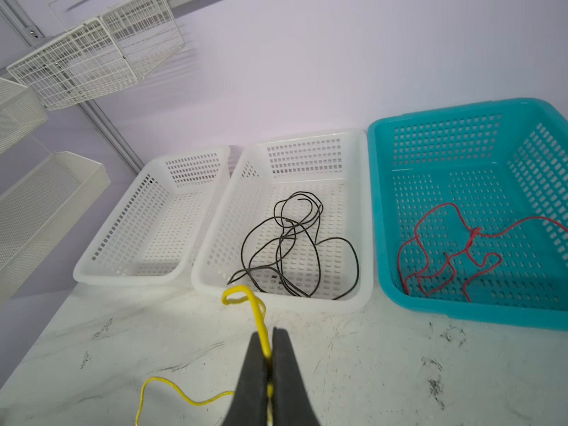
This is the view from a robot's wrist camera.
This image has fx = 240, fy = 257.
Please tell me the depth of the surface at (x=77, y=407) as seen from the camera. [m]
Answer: 0.390
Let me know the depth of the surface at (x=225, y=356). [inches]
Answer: 15.1
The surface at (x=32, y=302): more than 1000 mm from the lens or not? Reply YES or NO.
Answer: NO
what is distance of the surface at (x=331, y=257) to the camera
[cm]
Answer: 43.7
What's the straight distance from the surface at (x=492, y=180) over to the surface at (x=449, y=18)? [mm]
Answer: 269
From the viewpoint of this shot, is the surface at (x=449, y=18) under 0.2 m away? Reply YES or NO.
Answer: NO
